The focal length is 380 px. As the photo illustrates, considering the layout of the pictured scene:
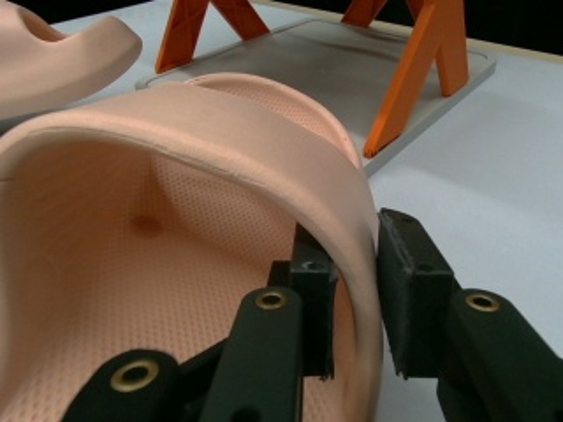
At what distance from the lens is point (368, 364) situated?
0.282 ft

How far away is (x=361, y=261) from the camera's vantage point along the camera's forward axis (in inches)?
3.27

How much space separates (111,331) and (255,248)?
0.064 metres

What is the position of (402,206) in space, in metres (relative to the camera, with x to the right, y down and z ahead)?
(0.071, -0.003, 0.218)

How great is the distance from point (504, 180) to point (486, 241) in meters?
0.060

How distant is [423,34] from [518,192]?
0.361ft

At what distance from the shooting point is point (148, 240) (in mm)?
172

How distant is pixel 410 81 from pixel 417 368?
197 mm

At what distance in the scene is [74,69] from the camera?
25.1 centimetres

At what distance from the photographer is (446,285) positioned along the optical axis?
71mm

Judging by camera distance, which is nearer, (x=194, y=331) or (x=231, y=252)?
(x=194, y=331)

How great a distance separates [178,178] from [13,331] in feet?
0.274

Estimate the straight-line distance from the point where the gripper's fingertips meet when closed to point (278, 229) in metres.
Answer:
0.063

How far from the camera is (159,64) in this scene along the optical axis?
1.185ft

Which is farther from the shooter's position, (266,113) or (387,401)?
(387,401)

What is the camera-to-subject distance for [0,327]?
10.5 centimetres

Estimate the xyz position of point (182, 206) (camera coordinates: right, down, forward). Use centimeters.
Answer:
(-4.4, -0.2, 17.6)

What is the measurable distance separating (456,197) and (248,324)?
192mm

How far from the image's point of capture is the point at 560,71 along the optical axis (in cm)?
34.0

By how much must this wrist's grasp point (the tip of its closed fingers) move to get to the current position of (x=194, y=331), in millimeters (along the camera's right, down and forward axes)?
(-53, 38, 40)

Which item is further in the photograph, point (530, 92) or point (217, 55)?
point (217, 55)

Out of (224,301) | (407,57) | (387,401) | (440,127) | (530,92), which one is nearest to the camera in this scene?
(387,401)

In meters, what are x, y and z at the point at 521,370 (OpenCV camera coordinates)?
(0.034, 0.022, 0.050)

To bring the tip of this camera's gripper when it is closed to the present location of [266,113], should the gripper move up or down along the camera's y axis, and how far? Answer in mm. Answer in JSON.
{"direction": "up", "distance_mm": 34}

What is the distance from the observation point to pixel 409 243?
0.271 ft

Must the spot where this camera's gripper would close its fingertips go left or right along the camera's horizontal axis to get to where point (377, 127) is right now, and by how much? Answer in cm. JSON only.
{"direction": "right", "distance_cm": 3.9}

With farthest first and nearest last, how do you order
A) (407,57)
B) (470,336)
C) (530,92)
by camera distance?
(530,92), (407,57), (470,336)
